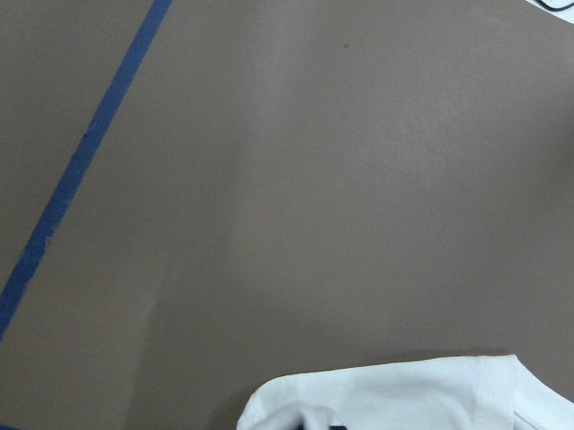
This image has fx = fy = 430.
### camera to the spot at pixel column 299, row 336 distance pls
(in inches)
Approx. 9.7 in

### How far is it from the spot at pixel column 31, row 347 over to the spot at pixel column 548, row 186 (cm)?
Approx. 34.7 cm

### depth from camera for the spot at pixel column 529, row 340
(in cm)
Approx. 28.4 cm

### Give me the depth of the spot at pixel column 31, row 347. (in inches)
Approx. 8.3 in

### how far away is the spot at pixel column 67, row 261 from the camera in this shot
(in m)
Approx. 0.225 m

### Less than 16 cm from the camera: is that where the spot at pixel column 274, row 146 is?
Nope

